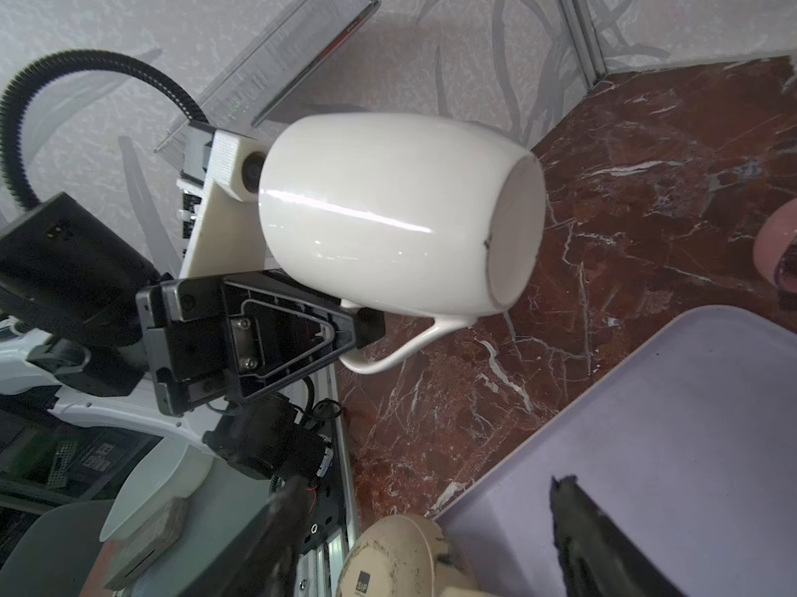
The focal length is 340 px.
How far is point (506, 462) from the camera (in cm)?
30.5
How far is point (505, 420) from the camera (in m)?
0.34
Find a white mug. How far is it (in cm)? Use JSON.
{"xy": [402, 204], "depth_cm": 11.1}
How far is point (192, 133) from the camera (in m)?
0.18
